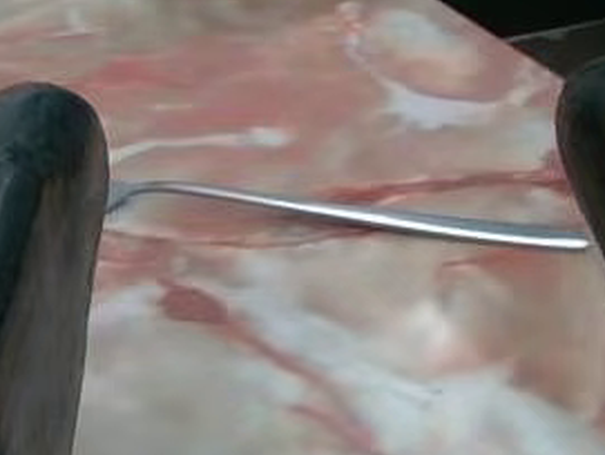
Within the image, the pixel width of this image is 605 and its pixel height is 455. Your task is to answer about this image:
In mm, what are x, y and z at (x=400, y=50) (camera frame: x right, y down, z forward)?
(47, -86, 430)

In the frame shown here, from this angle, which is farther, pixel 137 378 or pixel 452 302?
pixel 452 302

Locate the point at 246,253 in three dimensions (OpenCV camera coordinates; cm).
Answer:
(-1.7, 0.7, 28.1)

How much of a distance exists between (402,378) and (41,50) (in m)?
0.269

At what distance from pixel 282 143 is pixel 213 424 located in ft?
0.484

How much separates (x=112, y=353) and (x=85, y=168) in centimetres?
15.8

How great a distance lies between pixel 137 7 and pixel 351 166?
0.206 m

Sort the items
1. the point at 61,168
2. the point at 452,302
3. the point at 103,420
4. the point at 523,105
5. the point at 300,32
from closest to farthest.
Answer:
the point at 61,168, the point at 103,420, the point at 452,302, the point at 523,105, the point at 300,32

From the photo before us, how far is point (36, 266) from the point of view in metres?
0.068

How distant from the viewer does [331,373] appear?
0.237 m

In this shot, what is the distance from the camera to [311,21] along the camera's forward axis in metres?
0.462

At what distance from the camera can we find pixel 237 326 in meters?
0.251

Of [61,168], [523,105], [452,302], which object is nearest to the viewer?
[61,168]

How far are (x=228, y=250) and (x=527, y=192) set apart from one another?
0.358 feet

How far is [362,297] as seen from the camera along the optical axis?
0.869 feet

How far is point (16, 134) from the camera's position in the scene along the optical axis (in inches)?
3.07

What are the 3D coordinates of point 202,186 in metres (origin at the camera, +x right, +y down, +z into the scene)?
(-0.035, -0.015, 0.313)

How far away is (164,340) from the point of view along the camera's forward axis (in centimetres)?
24.5

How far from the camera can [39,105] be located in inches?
3.33

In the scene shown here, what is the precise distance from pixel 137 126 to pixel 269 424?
16.8 centimetres

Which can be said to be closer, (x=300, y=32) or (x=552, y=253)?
(x=552, y=253)

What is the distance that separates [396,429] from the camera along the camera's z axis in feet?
0.729

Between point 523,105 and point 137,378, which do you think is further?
point 523,105
